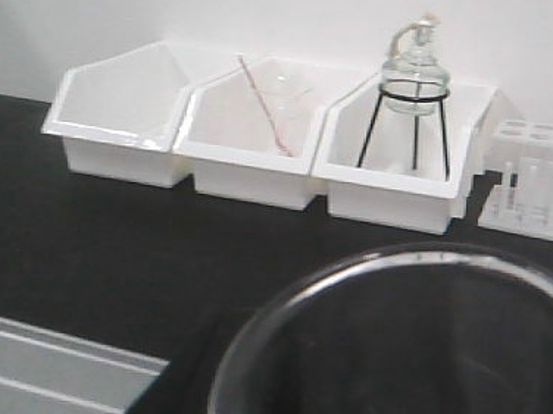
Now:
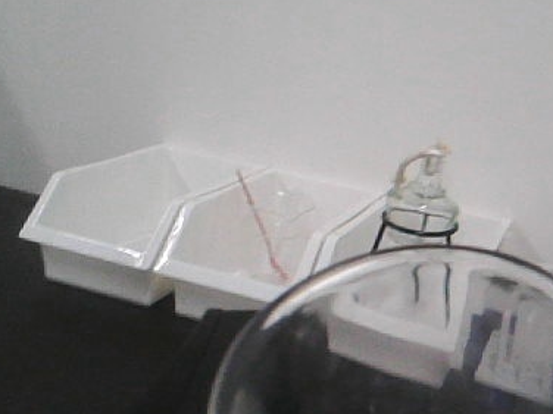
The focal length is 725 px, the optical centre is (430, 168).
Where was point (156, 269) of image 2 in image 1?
[175, 150]
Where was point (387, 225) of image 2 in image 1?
[384, 95]
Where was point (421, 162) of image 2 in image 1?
[412, 33]
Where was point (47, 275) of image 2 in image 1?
[71, 167]
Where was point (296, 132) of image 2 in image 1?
[287, 18]
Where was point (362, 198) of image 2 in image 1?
[359, 77]
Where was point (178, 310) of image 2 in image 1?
[198, 188]
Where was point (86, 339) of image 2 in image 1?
[123, 215]
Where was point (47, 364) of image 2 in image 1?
[94, 236]
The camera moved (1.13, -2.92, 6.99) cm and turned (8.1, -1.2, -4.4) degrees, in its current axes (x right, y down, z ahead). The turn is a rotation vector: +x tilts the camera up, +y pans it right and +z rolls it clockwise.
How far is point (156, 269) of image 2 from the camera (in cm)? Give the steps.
Match in image 1: (175, 150)
Lens distortion: small
With the camera's turn undone = (175, 150) rotated by (-8.1, 1.2, 4.4) degrees = (189, 234)
Parallax in y = 234 - 269 = -35 px
Pixels from centre = 234 - 168 = 66 px
Depth = (focal length * move down - pixels from centre * move ahead) / parallax = (725 * (-2.92) - 66 * 6.99) / (-35) = (-2117 - 461.34) / (-35) = -2578.34 / (-35) = 73.7 cm
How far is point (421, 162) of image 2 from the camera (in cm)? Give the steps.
Match in image 1: (412, 33)
Lens distortion: small
With the camera's turn undone = (412, 33) rotated by (-8.1, 1.2, 4.4) degrees = (434, 137)
Parallax in y = 137 - 162 = -25 px
Pixels from centre = 137 - 168 = -31 px
Depth = (focal length * move down - pixels from centre * move ahead) / parallax = (725 * (-2.92) - (-31) * 6.99) / (-25) = (-2117 - (-216.69)) / (-25) = -1900.31 / (-25) = 76.0 cm
